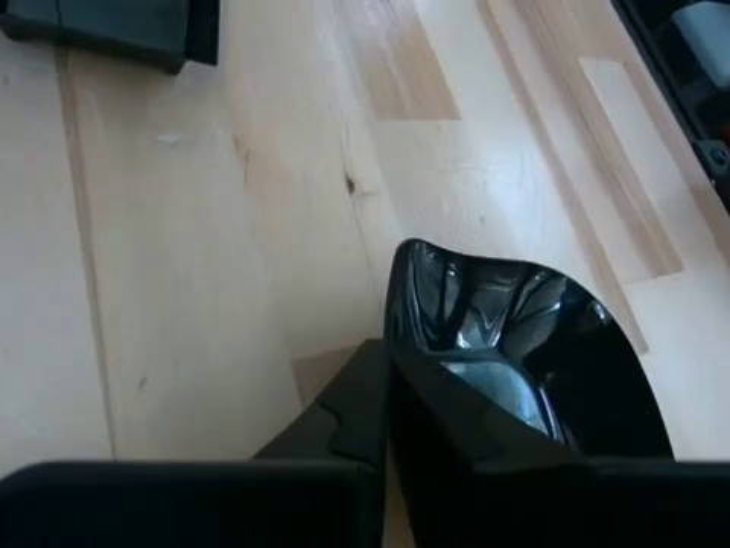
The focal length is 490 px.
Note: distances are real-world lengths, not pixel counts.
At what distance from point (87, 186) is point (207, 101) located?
0.145 feet

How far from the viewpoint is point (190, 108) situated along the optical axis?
0.463 feet

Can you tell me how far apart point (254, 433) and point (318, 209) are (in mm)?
66

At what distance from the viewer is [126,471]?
34mm

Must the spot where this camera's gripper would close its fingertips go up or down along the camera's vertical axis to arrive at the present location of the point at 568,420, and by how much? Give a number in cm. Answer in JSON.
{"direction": "down", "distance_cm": 2.2}

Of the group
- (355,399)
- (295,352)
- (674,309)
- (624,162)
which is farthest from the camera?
(624,162)

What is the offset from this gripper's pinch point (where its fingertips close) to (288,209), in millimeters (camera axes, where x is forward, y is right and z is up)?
(32, -28, 39)

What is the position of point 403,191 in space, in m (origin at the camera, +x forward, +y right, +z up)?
(0.163, 0.012, 0.027)

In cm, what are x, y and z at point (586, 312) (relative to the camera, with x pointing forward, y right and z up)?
(15.1, 6.6, -1.2)

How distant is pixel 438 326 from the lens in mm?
135

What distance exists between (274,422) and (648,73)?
0.27m

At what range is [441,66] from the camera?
0.20 meters

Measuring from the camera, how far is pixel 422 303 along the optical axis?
5.31 inches

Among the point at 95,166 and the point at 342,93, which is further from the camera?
the point at 342,93

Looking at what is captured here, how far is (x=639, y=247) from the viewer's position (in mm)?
204

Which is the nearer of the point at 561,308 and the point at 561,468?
the point at 561,468

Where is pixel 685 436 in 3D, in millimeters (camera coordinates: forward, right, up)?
(174, 111, -56)

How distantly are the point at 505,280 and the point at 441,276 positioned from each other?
0.067 ft

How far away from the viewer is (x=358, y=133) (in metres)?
0.16

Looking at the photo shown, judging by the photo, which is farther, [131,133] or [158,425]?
[131,133]

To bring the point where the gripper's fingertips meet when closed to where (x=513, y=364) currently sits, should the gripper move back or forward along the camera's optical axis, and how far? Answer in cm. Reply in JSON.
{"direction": "forward", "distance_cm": 3.2}

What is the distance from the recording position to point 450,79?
194 mm

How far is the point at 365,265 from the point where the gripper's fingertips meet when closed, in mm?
43

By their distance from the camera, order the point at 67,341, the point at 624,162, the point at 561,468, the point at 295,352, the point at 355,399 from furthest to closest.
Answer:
the point at 624,162, the point at 295,352, the point at 67,341, the point at 355,399, the point at 561,468

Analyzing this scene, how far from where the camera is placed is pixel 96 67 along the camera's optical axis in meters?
0.13

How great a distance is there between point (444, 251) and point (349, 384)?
70 millimetres

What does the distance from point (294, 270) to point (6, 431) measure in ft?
0.24
